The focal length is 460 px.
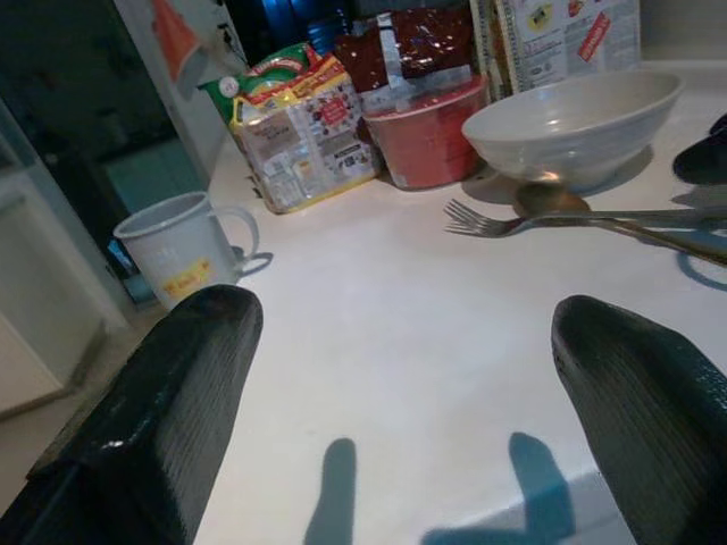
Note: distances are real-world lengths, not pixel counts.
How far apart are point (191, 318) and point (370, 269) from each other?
278 millimetres

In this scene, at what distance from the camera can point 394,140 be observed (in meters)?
0.444

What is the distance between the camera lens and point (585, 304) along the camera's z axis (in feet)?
0.306

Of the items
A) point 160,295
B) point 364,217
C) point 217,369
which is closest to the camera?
point 217,369

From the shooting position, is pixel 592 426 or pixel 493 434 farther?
pixel 493 434

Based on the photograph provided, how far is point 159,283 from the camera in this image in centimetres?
37.5

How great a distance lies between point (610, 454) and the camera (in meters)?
0.079

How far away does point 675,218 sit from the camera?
0.934 feet

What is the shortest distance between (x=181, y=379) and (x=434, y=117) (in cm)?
39.3

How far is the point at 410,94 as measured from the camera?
20.28 inches

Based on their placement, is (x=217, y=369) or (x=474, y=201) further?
(x=474, y=201)

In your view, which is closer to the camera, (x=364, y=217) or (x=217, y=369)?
(x=217, y=369)

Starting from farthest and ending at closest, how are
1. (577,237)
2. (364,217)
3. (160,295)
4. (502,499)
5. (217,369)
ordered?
(364,217) > (160,295) > (577,237) > (502,499) > (217,369)

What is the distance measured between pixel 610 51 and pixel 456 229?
26.5cm

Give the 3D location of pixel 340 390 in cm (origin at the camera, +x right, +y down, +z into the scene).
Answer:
(-1.4, 6.3, 24.6)

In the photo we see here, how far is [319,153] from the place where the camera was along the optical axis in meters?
0.515

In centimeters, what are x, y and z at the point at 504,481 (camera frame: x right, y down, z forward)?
(5.2, 8.0, 17.4)

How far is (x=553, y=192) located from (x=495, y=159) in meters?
0.049

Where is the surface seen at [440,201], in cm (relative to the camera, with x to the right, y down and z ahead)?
(6.7, -6.5, 42.8)

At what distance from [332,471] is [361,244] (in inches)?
9.02

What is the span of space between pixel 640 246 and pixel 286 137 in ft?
1.183

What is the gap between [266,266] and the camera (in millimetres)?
422

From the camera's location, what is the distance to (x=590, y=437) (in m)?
0.086
